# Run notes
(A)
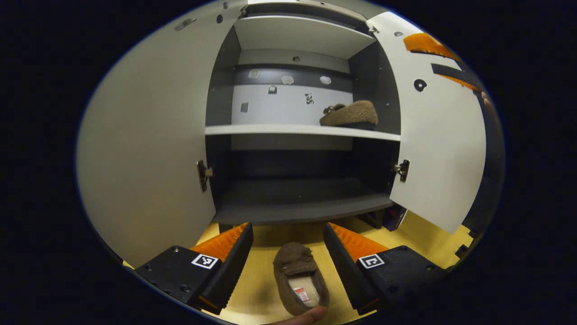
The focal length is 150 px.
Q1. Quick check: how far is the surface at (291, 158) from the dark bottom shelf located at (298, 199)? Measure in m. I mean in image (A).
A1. 0.214

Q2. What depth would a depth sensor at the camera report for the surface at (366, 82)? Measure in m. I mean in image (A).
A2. 0.381

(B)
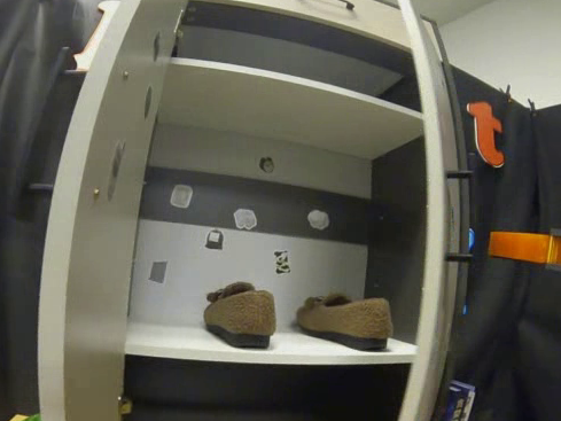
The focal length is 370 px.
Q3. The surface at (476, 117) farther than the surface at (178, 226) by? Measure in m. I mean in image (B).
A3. 0.323

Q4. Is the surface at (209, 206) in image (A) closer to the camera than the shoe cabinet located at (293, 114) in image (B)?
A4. yes

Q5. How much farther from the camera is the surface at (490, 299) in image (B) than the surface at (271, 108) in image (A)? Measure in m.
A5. 0.434

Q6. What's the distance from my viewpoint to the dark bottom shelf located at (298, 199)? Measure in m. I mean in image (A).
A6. 0.350

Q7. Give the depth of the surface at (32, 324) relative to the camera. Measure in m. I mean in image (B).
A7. 0.619

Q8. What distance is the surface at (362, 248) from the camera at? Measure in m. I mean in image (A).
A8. 0.085

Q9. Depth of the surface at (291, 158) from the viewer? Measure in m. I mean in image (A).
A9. 0.523

